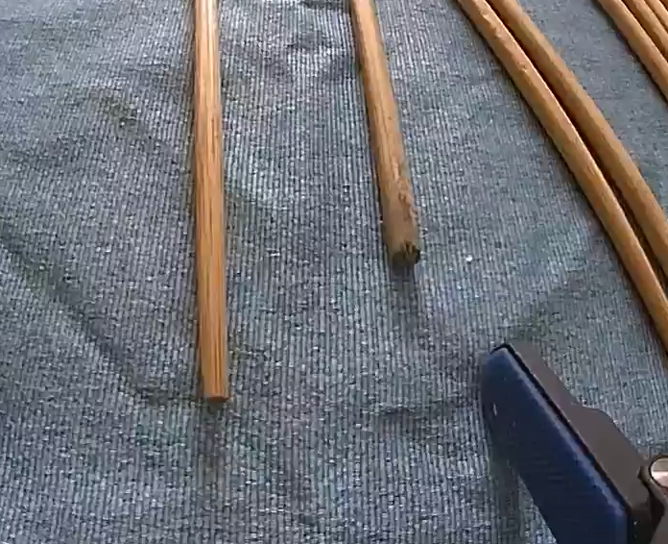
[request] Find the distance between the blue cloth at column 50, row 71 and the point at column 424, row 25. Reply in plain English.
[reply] The distance separating the blue cloth at column 50, row 71 and the point at column 424, row 25 is roughly 112 millimeters.
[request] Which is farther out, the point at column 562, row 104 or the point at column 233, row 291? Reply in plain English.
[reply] Depth comparison of the point at column 562, row 104 and the point at column 233, row 291: the farther is the point at column 562, row 104.
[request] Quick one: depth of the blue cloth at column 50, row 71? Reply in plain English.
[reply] The blue cloth at column 50, row 71 lies at roughly 141 millimeters from the camera.
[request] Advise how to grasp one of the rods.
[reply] Pinch it across its narrow width.
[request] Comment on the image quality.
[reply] The image is evenly lit but somewhat grainy and soft, with limited fine detail.
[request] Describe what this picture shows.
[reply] Several long, thin wooden rods, some of them curved, lie on a ribbed blue-grey fabric, with a dark blue and black gripper finger at the lower right.
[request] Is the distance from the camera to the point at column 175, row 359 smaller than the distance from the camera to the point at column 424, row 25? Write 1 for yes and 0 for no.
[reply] 1
